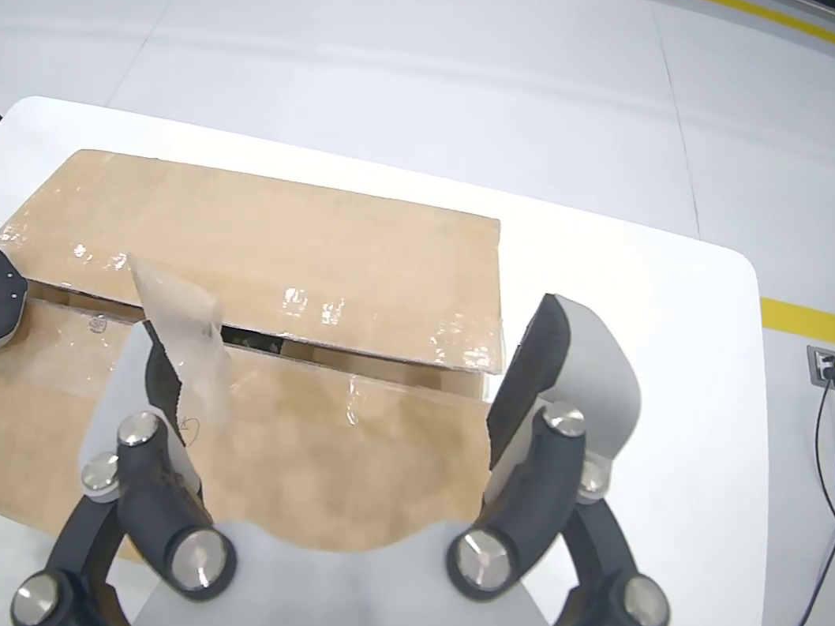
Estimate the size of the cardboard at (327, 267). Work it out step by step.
Real size ≈ 32.1 cm
Endpoints: (15, 213), (499, 298)
Size in the image = √((499 - 15)² + (298 - 213)²) = 491 px
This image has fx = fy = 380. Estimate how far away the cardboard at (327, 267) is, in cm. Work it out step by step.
Depth = focal length × real size / size in the image = 380 × 32.1 / 491 = 24.8 cm
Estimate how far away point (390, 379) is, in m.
0.224
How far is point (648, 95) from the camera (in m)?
1.375
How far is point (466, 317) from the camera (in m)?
0.227
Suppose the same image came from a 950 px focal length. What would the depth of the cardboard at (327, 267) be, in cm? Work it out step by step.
Depth = focal length × real size / size in the image = 950 × 32.1 / 491 = 62.1 cm
